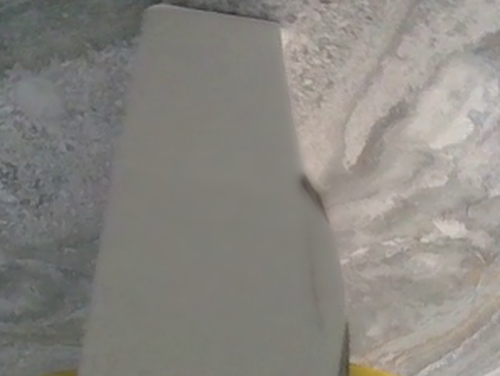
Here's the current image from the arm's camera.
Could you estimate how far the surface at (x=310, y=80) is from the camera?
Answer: About 14.3cm.
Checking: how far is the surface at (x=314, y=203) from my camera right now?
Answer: Close to 10.0cm.
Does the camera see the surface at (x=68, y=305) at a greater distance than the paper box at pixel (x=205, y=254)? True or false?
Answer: True
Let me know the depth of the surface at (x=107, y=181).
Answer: Somewhere near 16.6cm.
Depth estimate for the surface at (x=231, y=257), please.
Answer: I'd estimate 8.7cm.
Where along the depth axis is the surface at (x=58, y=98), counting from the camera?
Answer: 14.9cm from the camera.
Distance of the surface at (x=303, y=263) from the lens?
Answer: Looks like 8.9cm.
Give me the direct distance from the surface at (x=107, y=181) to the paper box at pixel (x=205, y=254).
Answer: They're about 8.5cm apart.
